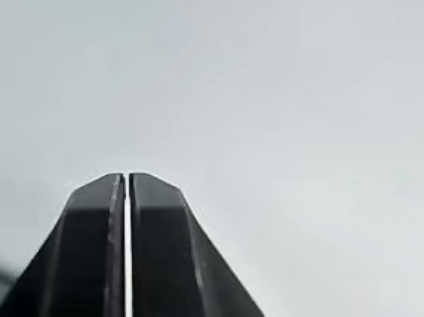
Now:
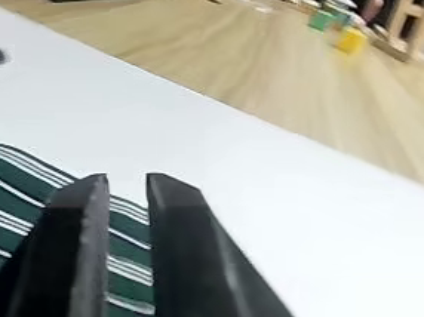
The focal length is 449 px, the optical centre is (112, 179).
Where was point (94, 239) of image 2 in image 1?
on the gripper
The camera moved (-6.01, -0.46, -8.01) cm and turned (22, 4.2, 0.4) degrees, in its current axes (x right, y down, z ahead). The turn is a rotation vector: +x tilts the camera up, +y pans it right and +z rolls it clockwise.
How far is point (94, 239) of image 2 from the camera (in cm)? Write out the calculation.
In image 1: it moves with the camera, so can't triangulate
Depth by eye ≈ 7.3 cm
